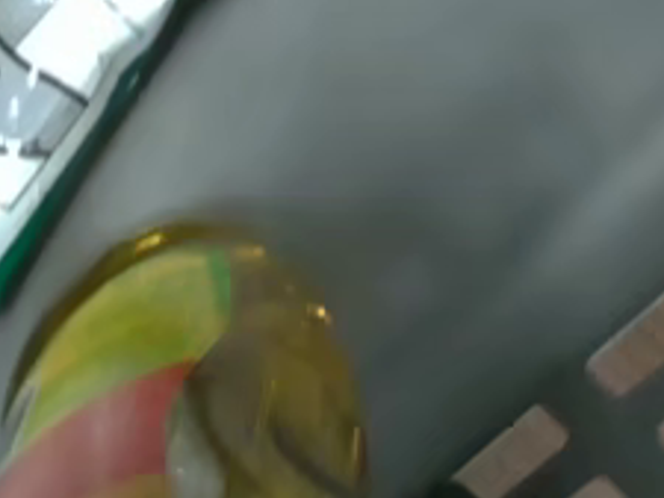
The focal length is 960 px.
- the point at (638, 352) range from camera: 7in
- the point at (450, 425) range from camera: 8in
- sensor-to-point at (529, 302) distance: 7in
- the point at (529, 272) depth from viewpoint: 7in
- depth of the point at (169, 39): 7in
- point-to-point distance the point at (169, 39)–the point at (615, 36): 3in
